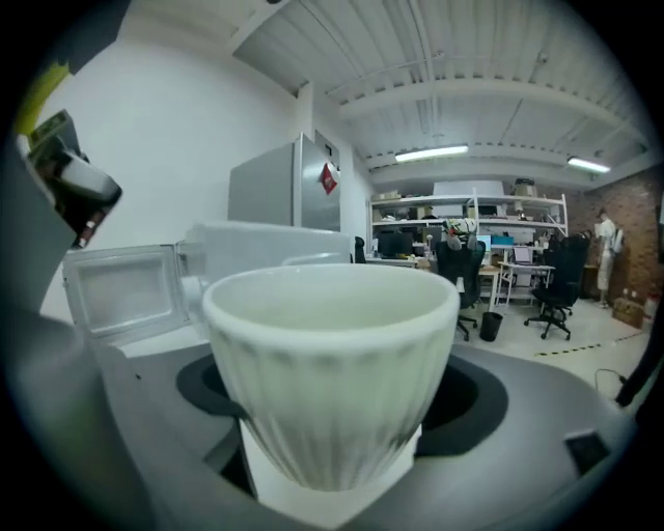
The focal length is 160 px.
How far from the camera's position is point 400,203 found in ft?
9.102

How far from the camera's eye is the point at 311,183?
2.173ft

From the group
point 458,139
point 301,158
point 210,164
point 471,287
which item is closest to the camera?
point 301,158

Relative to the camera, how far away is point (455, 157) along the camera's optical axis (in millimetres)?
2262

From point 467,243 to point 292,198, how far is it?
1.499m

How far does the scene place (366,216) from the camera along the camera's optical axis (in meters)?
3.052

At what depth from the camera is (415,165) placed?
8.947 feet

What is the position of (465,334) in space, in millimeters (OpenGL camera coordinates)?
(1441, -757, -1334)

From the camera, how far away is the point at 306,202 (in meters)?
0.636

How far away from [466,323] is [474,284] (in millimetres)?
639

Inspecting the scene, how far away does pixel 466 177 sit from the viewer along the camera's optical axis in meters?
2.360

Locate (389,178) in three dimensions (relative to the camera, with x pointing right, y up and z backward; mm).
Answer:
(1225, 1898, -3074)

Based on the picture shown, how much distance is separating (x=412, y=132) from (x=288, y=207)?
108.75 inches

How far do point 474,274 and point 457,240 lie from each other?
0.458m

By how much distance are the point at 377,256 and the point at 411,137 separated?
2.218 meters

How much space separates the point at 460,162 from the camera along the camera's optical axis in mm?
2238

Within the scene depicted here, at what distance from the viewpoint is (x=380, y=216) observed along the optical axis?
9.620 feet

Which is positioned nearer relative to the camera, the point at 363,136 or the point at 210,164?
the point at 210,164

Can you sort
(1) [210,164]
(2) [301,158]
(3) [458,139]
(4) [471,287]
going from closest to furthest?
(2) [301,158] < (1) [210,164] < (4) [471,287] < (3) [458,139]

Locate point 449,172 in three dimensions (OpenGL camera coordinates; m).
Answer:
(2.289, 1.832, -2.404)

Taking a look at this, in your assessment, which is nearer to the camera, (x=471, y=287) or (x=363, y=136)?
(x=471, y=287)

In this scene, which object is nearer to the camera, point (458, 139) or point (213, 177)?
point (213, 177)

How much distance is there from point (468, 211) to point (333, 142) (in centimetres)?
236.9
